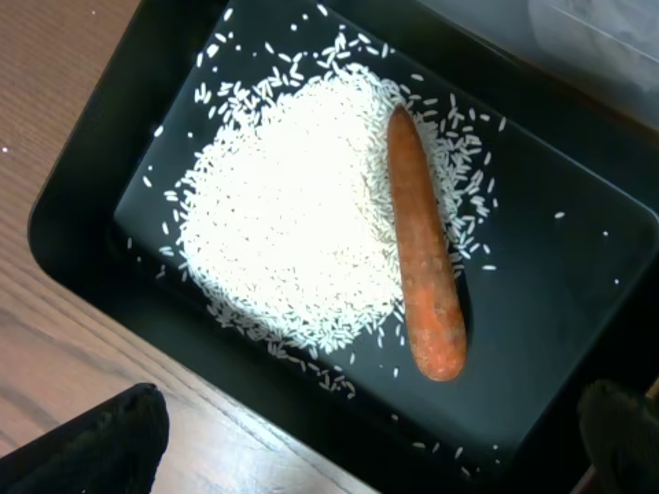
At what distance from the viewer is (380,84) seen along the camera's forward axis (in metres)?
0.219

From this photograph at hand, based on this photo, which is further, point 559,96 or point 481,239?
point 481,239

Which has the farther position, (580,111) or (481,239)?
(481,239)

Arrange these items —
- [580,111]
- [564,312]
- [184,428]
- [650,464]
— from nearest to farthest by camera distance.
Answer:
[650,464] → [580,111] → [564,312] → [184,428]

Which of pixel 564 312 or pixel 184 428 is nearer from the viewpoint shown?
pixel 564 312

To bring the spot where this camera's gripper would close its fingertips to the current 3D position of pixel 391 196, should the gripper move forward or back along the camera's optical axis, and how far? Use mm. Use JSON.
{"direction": "forward", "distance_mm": 114}

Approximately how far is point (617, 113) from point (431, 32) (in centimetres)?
10.0

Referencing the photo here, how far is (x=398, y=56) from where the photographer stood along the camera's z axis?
0.711 feet

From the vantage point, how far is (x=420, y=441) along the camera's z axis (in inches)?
9.05

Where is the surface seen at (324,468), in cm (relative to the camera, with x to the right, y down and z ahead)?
(-0.2, 12.1, 24.3)

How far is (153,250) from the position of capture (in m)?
0.247

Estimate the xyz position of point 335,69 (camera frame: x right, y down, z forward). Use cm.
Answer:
(0.4, -8.9, 22.3)

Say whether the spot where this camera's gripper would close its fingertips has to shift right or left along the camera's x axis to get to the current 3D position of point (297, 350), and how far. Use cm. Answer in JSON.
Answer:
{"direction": "left", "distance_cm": 2.4}

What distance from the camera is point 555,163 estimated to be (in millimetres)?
208

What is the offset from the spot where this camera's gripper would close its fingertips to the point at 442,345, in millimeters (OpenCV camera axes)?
(44, 10, 103)

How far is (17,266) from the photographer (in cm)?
26.7

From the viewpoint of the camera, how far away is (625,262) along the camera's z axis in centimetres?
20.6

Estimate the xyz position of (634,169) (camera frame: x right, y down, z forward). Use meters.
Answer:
(0.136, -0.035, 0.186)

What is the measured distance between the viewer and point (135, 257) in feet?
0.818

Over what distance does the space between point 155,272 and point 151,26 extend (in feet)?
0.395

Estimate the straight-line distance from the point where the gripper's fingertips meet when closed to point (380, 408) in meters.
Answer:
0.148

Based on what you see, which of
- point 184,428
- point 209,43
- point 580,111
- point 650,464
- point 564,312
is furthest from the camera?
point 184,428

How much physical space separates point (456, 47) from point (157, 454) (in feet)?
0.604

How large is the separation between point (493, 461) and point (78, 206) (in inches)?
9.70

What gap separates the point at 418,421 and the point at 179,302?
0.141m

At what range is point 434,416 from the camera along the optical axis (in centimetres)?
22.8
